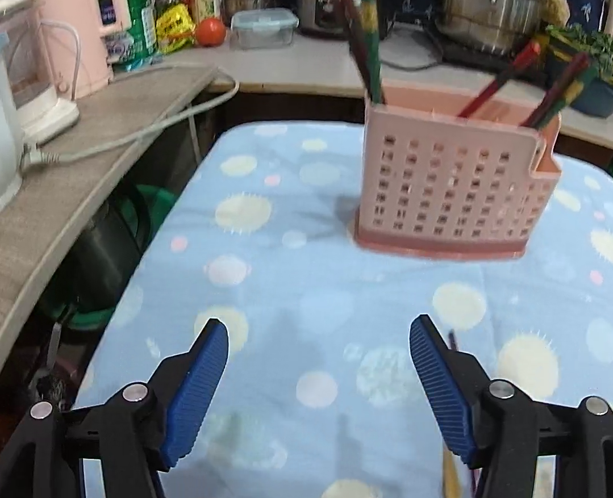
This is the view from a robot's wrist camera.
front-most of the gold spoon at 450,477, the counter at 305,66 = gold spoon
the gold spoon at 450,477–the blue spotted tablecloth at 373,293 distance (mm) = 168
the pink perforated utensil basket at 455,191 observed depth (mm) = 267
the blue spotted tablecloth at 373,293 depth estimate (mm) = 298
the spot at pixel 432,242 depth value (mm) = 314
